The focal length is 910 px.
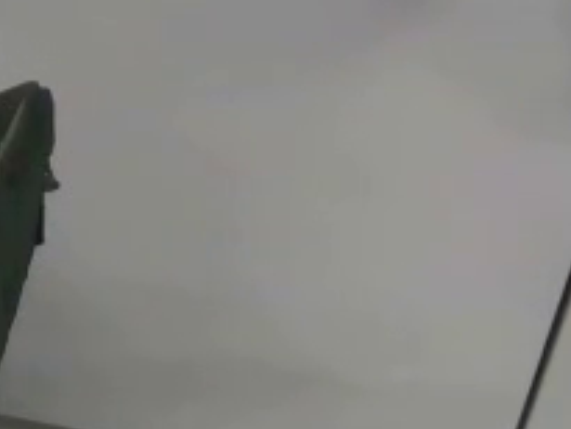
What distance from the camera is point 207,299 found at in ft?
1.394

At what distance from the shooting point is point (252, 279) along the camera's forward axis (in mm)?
401

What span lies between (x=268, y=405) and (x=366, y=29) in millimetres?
271

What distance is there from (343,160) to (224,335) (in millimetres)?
154

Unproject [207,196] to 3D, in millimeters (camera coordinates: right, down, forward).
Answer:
(-31, -8, 364)

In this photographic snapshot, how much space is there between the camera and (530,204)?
1.025 feet

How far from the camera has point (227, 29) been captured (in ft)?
0.953

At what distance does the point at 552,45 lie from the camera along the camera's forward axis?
0.843 ft

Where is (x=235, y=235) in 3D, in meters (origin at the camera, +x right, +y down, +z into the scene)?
(-0.020, 0.008, 0.379)

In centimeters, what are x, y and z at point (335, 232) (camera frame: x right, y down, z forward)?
(2.0, 0.7, 35.8)

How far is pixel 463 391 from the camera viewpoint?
42.3 cm

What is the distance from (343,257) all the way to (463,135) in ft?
0.303

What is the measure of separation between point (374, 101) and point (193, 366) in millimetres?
231

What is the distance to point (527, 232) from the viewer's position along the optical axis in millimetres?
324

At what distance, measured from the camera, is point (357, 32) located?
275 mm

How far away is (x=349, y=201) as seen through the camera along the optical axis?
340 millimetres
